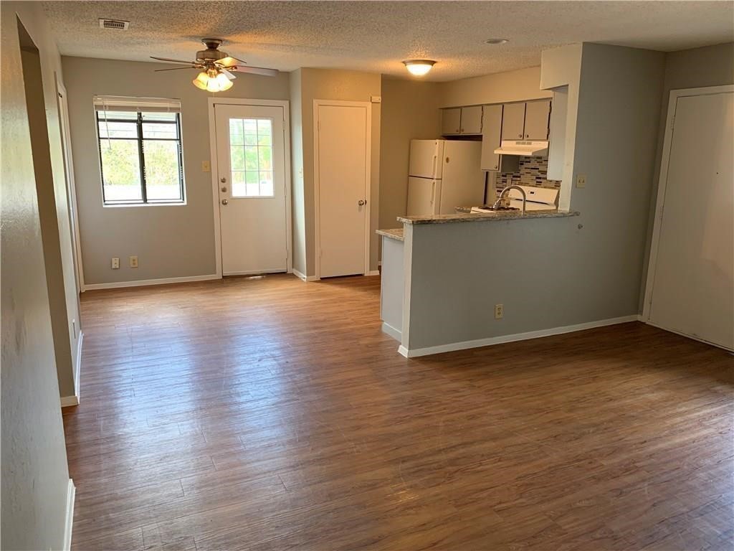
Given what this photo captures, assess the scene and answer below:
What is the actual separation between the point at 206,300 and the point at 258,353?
5.39 ft

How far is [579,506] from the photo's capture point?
243cm

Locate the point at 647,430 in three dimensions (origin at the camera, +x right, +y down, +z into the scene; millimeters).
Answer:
(1622, 897, 3090)

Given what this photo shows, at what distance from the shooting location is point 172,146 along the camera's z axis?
19.5ft

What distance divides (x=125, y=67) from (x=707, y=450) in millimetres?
5951

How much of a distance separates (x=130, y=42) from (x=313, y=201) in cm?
244

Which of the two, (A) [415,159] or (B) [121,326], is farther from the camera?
(A) [415,159]

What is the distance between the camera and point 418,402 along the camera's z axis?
11.2 feet

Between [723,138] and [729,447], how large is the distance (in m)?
2.56

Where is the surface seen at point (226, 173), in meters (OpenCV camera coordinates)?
(-1.63, -1.18, 6.22)

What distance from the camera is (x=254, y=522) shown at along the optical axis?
90.1 inches

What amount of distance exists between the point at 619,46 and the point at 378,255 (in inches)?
141

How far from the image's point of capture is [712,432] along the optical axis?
3.07 meters

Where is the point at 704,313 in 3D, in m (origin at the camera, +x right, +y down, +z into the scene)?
(2.85, 0.32, 4.50)

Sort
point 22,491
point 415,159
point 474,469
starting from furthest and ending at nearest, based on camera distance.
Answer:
point 415,159
point 474,469
point 22,491

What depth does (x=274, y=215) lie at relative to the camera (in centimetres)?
657

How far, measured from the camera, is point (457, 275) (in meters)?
4.19

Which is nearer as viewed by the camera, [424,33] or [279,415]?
[279,415]

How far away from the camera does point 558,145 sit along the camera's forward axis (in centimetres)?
455

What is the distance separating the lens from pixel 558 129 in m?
4.56

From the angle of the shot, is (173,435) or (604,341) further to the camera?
(604,341)

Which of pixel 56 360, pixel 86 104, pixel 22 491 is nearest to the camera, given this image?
pixel 22 491

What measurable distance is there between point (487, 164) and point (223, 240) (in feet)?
10.9
